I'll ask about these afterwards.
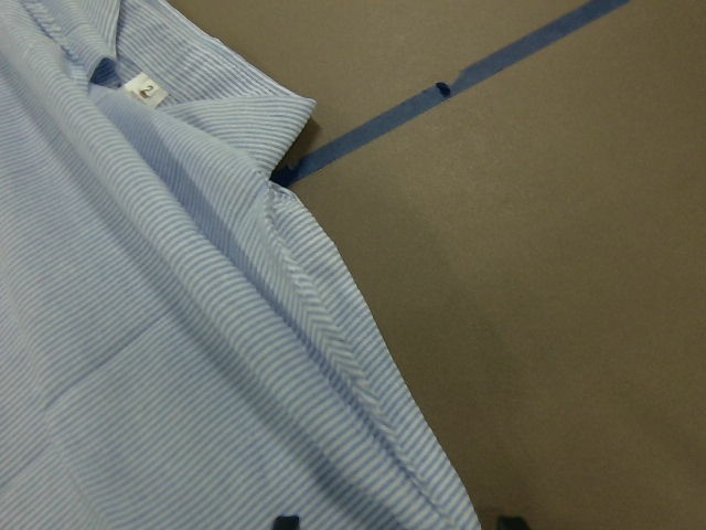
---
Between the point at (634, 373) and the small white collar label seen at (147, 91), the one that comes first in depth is the point at (634, 373).
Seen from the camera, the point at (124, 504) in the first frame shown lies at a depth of 0.175 m.
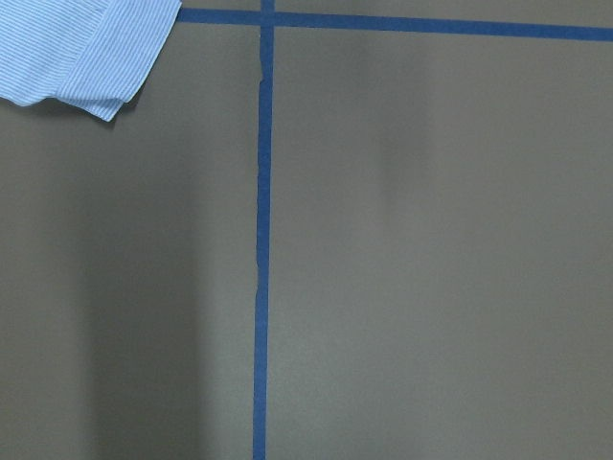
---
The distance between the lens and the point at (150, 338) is 0.336 m.
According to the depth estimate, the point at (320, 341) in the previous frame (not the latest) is 0.177 m from the camera.
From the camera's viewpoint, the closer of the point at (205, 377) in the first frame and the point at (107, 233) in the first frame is the point at (205, 377) in the first frame.
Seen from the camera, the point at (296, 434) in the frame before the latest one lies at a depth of 0.170 m.
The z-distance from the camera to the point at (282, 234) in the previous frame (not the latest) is 0.195 m.
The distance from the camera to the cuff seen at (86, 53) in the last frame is 0.317 m.
